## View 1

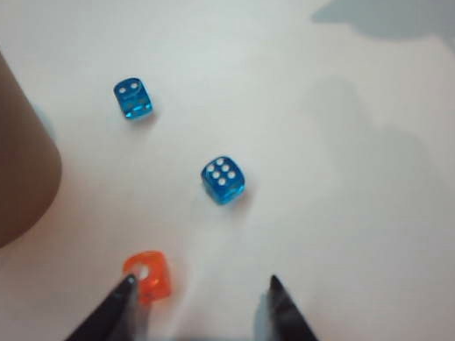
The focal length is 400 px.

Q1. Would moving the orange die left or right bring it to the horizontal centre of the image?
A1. right

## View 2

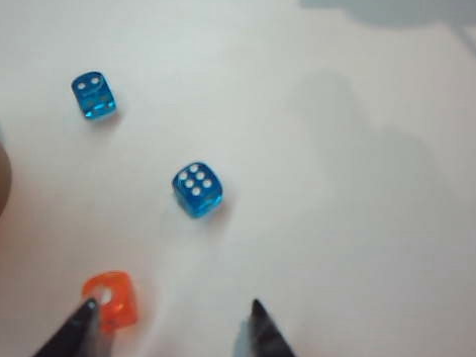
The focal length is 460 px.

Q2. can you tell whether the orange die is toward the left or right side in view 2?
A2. left

